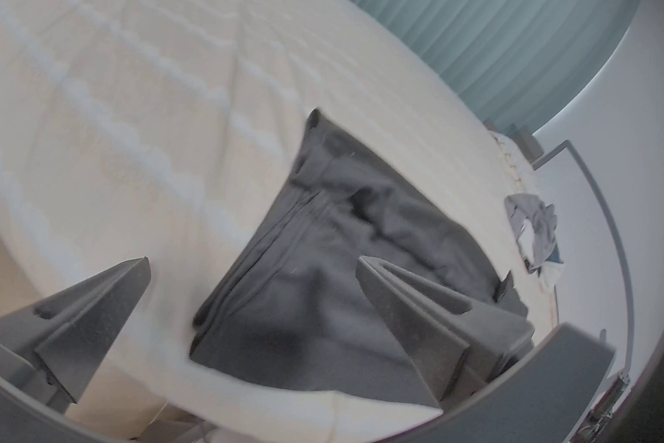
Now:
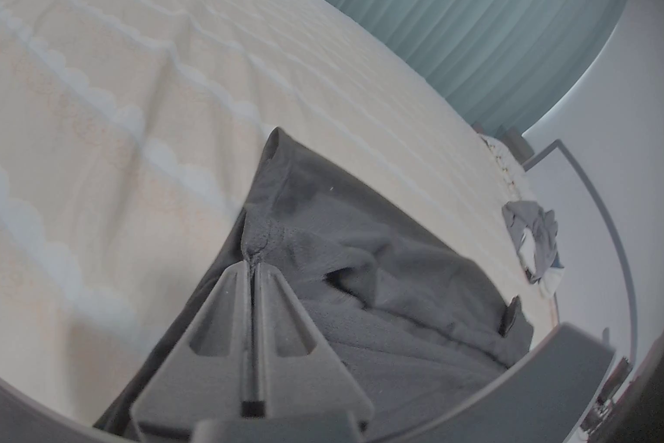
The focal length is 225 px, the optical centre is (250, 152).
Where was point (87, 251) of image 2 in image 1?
[205, 178]
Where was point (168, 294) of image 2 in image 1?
[256, 206]
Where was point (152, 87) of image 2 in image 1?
[227, 75]
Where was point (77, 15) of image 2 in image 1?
[152, 14]
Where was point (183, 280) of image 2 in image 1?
[264, 198]
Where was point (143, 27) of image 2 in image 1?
[207, 28]
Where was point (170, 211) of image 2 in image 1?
[252, 157]
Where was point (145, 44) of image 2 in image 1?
[213, 42]
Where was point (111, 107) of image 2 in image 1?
[203, 88]
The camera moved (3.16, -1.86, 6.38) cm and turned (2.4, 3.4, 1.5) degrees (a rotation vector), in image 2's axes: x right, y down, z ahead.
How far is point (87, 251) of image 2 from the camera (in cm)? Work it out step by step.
In image 1: (205, 178)
Lens distortion: too large to triangulate
Estimated depth ≈ 7.8 cm
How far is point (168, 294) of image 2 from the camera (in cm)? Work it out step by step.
In image 1: (256, 206)
Lens distortion: too large to triangulate
Estimated depth ≈ 8.4 cm
